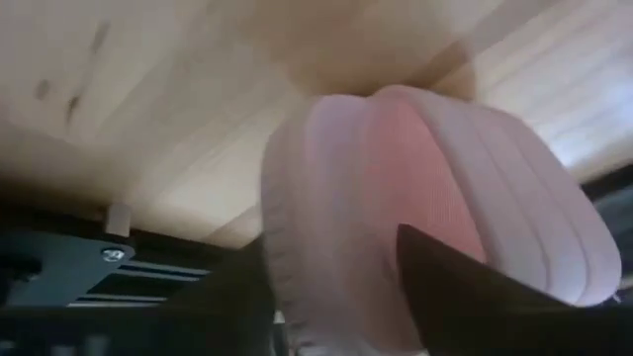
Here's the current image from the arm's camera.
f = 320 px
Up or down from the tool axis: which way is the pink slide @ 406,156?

Up

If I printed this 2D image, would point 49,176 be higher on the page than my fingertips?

Yes

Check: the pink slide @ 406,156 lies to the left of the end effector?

No

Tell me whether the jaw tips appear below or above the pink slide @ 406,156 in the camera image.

Below

